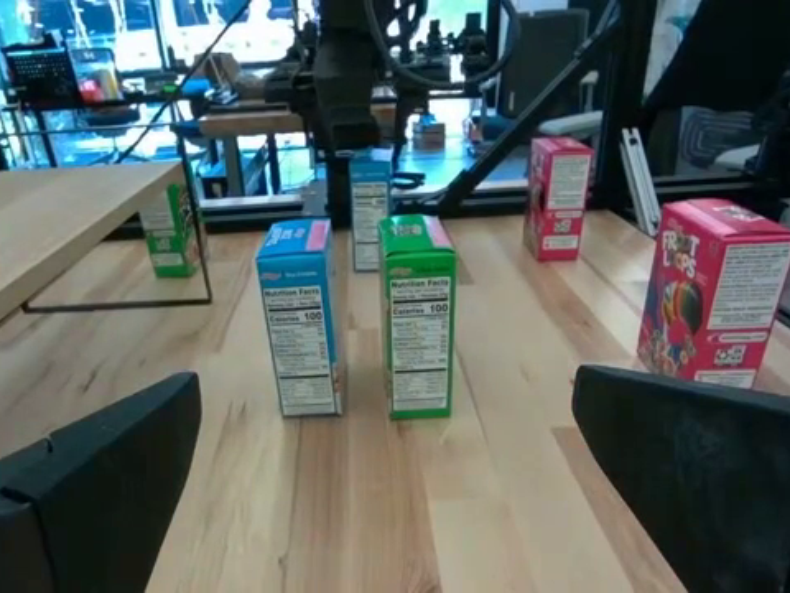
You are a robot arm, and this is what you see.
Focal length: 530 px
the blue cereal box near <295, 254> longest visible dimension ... 140 mm
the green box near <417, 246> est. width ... 44 mm
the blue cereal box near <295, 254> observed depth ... 336 mm
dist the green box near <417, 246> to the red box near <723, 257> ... 185 mm
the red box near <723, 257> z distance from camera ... 320 mm
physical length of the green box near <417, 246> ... 143 mm
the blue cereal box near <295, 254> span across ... 47 mm
